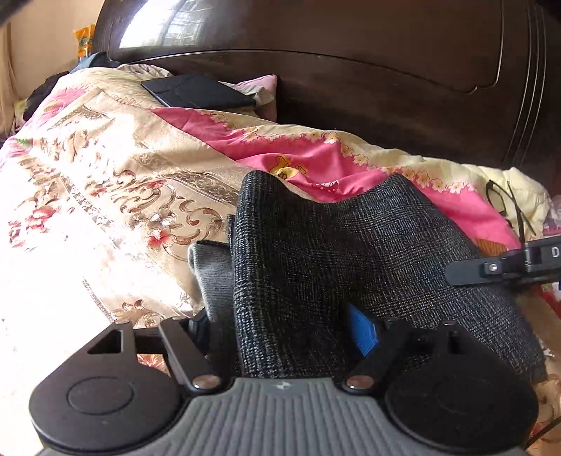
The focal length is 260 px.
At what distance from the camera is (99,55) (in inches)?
21.11

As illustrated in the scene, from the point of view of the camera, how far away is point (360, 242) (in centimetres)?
19.1

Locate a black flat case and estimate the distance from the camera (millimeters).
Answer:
(196,91), 428 millimeters

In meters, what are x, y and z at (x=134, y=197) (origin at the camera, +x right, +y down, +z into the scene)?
(-0.171, -0.054, 0.265)

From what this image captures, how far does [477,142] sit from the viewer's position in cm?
35.9

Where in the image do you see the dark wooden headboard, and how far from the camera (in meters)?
(351,70), 0.412 meters

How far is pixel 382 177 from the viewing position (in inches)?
10.76

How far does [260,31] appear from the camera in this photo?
43.8 centimetres

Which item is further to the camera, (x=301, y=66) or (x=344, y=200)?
(x=301, y=66)

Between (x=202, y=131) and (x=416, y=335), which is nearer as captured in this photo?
(x=416, y=335)

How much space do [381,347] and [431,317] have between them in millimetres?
89

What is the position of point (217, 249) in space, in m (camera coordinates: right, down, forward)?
(-0.035, 0.003, 0.140)

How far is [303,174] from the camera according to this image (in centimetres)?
28.9

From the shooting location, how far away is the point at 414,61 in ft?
1.128

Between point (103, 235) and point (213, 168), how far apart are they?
15.0 centimetres

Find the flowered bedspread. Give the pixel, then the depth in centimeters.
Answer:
[105,175], 31.1 centimeters

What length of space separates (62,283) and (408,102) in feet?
1.884

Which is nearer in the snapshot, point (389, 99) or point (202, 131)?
point (202, 131)

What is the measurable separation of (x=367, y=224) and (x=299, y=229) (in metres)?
0.077

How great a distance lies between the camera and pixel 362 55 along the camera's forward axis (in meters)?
0.385
